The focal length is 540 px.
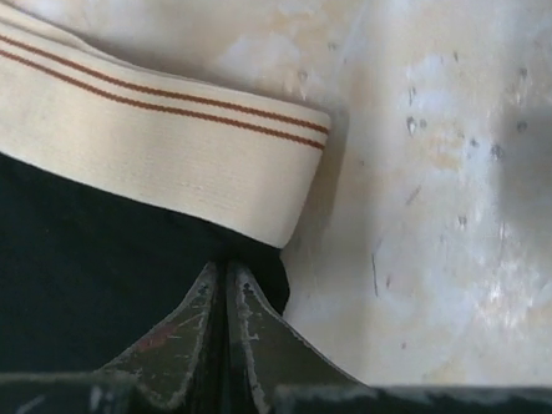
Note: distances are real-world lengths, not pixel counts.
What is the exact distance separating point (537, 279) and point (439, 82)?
0.178 ft

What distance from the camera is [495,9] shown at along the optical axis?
0.125 m

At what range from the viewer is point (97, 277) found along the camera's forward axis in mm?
161

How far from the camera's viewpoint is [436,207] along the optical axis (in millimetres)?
137

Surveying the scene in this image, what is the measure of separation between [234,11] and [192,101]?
0.025 meters

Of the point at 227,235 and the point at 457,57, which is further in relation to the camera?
the point at 227,235

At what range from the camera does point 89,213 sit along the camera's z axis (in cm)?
15.7

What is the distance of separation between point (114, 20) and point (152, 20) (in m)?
0.011

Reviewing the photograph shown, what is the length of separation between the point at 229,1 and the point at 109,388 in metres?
0.120

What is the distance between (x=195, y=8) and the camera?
5.40 inches

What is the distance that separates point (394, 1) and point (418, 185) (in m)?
0.044

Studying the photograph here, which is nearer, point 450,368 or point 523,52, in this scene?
point 523,52

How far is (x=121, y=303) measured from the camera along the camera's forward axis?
0.162 m

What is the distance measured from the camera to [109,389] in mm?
34

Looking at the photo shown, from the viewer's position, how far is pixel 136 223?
0.508ft

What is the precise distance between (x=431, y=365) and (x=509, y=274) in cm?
3.2

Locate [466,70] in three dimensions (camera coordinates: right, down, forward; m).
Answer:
(0.045, -0.032, 0.129)

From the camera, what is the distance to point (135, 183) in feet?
0.478

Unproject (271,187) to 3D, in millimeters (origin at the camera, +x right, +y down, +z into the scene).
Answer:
(-2, -5, 138)

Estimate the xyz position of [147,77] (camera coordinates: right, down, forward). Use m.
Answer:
(-0.034, -0.034, 0.139)
